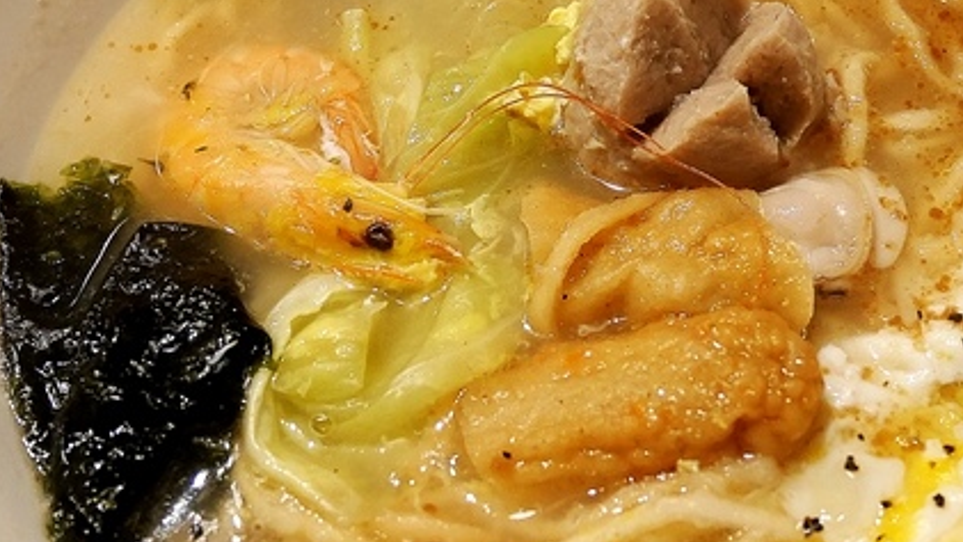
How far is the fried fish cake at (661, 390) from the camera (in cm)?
17.2
